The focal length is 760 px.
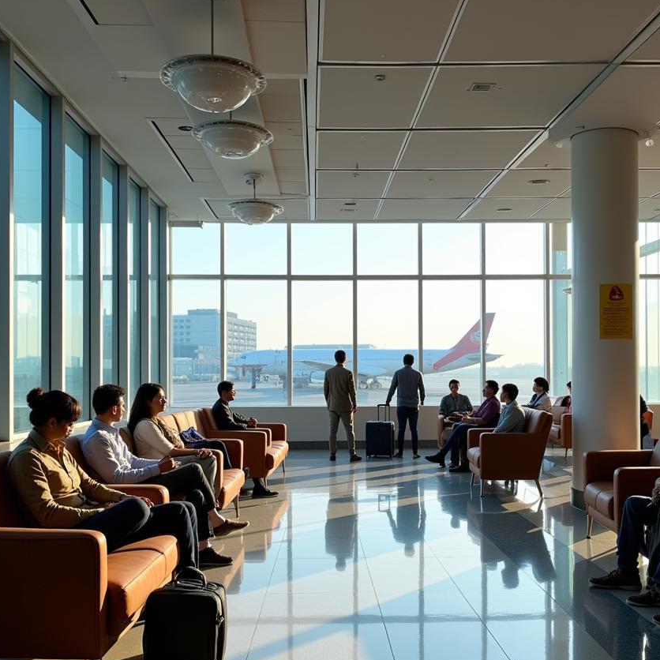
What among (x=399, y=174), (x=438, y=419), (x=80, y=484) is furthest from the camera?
(x=438, y=419)

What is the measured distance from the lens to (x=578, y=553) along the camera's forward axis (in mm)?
5715

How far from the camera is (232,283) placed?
13.9 metres

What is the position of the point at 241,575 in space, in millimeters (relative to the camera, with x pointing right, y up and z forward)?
(-592, -1651, 5123)

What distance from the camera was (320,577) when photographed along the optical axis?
506 centimetres

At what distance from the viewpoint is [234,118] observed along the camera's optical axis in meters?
7.32

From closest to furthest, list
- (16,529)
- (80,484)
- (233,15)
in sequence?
(16,529) → (80,484) → (233,15)

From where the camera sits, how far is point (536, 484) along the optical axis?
855 centimetres

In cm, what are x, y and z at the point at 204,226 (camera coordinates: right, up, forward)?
(-226, 186, 1393)

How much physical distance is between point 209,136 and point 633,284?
424 centimetres

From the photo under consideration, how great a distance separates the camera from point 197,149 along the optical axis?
873 cm

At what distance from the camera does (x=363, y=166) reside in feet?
30.2

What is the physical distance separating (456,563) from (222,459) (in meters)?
2.35

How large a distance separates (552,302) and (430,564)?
9.77m

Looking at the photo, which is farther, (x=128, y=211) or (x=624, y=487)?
(x=128, y=211)

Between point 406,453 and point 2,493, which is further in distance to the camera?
point 406,453

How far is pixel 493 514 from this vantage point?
287 inches

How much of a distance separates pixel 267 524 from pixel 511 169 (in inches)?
207

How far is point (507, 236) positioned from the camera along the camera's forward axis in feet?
46.5

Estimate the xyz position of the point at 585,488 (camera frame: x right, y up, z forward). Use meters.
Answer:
(2.09, -1.30, 6.18)

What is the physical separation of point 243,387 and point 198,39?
8979mm

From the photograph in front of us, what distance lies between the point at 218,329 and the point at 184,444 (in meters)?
6.65

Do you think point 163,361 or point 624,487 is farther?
point 163,361
